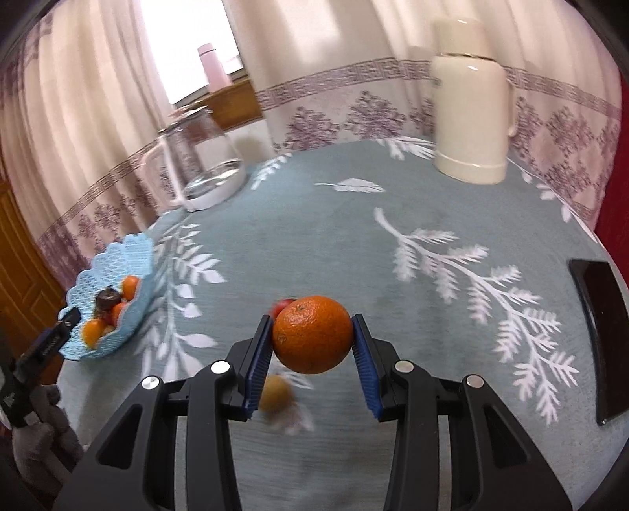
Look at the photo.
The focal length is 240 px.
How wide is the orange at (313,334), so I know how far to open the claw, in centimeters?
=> Maybe 3.7 centimeters.
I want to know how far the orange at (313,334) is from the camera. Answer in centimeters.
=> The orange at (313,334) sits about 9.9 centimeters away.
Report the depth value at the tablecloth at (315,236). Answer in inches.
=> Roughly 10.7 inches from the viewpoint.
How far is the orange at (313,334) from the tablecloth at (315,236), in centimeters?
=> I get 18.1 centimeters.
